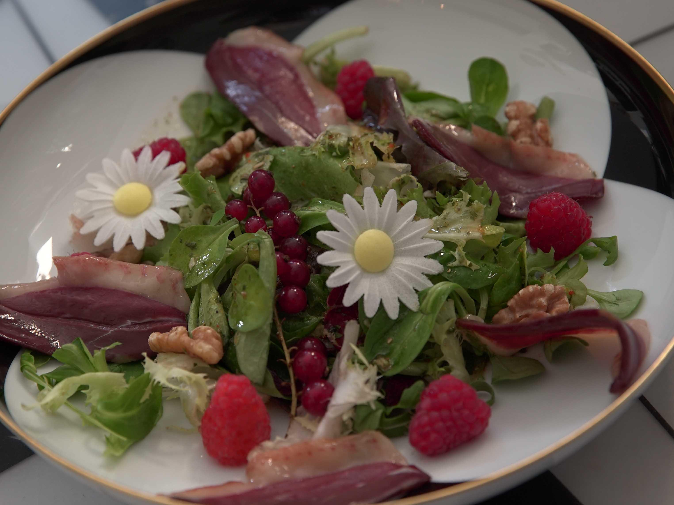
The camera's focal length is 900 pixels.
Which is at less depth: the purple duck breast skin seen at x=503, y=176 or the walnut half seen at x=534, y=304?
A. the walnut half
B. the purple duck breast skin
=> A. the walnut half
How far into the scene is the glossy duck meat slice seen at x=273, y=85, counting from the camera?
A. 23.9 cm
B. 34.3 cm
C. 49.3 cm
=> B. 34.3 cm
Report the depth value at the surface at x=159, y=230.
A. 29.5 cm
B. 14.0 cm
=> A. 29.5 cm
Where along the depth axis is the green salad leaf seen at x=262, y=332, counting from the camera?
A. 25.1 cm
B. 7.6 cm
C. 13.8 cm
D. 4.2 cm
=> A. 25.1 cm
